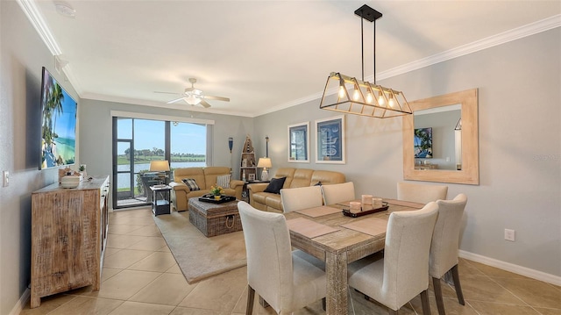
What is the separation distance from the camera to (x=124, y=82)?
4.16 m

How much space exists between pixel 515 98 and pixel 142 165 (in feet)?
22.1

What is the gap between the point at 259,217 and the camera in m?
1.41

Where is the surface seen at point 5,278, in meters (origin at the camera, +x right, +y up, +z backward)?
(-1.99, -0.87, -1.71)

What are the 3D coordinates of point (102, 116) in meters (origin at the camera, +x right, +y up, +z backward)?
(-3.84, 0.89, -5.11)

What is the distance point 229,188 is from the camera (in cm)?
568

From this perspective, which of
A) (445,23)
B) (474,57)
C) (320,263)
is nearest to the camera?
(320,263)

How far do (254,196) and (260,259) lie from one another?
350cm

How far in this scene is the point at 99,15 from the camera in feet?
7.17

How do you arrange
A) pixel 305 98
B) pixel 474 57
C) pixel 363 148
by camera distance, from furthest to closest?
1. pixel 305 98
2. pixel 363 148
3. pixel 474 57

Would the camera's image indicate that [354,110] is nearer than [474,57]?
No

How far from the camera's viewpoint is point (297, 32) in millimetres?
2443

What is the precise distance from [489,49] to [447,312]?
2.77 meters

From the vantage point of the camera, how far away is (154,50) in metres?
2.88

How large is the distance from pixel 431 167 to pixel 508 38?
159cm

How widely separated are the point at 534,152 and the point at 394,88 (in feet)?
5.74

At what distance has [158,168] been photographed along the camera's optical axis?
526 cm

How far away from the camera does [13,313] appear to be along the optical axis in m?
1.80

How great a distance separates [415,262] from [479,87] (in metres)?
2.42

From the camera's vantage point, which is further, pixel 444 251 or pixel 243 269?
pixel 243 269

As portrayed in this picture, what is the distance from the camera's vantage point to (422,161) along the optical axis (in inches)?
126

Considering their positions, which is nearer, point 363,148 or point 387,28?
point 387,28

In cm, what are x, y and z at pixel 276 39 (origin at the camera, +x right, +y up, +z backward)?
(-4, 129, -260)
